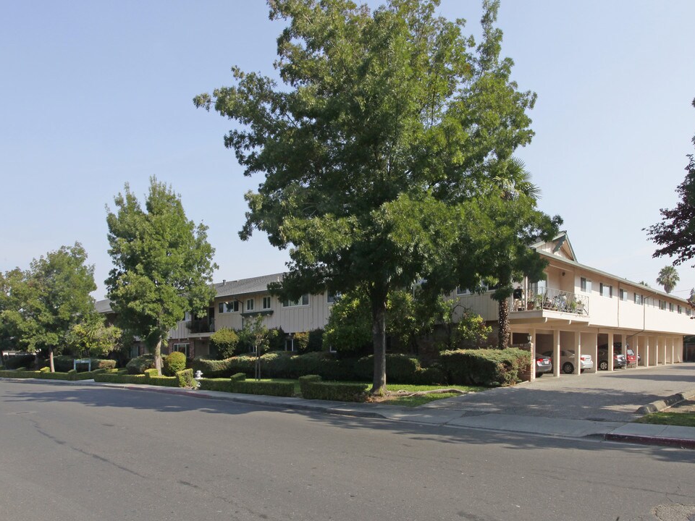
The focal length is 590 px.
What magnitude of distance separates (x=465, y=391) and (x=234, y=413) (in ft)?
25.7

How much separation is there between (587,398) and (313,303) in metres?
19.3

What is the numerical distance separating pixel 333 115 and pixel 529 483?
1171 cm

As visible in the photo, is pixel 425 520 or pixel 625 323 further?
pixel 625 323

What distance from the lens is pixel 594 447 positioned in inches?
413

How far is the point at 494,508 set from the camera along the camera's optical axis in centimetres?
637

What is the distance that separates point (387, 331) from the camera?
84.2 ft

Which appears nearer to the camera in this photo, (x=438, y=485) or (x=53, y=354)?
(x=438, y=485)

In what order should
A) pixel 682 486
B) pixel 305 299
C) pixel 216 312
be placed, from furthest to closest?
pixel 216 312 → pixel 305 299 → pixel 682 486

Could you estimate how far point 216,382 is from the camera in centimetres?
2580

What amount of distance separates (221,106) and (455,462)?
535 inches

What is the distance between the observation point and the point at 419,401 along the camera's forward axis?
1752cm

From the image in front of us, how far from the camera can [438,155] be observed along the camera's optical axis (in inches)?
664

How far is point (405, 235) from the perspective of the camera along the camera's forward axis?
47.7 feet

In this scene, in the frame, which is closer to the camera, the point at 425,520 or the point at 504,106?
the point at 425,520

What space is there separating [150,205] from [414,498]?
31.1 m

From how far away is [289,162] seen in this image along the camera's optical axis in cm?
1787

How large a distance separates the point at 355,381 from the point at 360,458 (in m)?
17.2

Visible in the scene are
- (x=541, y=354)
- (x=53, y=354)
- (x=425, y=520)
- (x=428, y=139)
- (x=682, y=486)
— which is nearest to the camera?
(x=425, y=520)

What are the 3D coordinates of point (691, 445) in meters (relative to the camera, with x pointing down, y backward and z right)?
(3.35, -10.49, 6.22)

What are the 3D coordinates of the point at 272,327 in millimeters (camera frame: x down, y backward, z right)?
(4096, -36211, -4575)

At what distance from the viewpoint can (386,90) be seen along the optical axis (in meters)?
15.7

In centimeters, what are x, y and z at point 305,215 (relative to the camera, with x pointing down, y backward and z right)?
(-124, -1643, -115)
